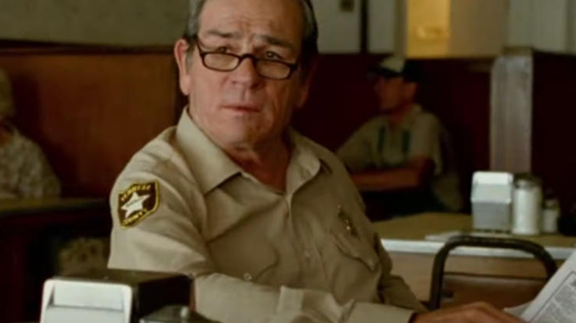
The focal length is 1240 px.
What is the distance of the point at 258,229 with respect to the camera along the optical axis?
2.05 m

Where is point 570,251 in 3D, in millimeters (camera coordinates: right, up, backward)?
(787, -252, -3464)

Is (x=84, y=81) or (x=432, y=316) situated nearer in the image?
(x=432, y=316)

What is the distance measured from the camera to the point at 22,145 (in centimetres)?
565

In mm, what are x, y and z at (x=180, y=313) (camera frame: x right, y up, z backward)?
(-96, -135, -1096)

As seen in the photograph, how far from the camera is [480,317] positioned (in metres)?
1.64

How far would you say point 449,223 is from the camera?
4.14 metres

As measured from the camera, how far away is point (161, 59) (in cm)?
556

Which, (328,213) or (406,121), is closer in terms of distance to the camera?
(328,213)

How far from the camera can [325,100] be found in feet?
23.3

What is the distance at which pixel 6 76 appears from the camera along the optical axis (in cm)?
583

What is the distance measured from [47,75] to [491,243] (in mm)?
3255

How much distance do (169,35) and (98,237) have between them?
3.01 m

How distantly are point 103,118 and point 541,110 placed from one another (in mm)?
2305

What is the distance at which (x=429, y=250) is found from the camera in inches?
143

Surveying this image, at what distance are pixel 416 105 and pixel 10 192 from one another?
236 cm

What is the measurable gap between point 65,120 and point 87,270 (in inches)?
189

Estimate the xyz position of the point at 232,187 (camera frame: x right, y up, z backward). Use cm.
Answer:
(-9, -4, -207)

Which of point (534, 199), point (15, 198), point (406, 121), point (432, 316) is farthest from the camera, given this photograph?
point (406, 121)

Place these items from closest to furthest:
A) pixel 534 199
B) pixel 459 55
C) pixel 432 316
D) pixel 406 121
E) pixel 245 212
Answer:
pixel 432 316, pixel 245 212, pixel 534 199, pixel 406 121, pixel 459 55

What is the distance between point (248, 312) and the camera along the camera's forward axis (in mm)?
1717

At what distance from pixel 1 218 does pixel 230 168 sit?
113 inches
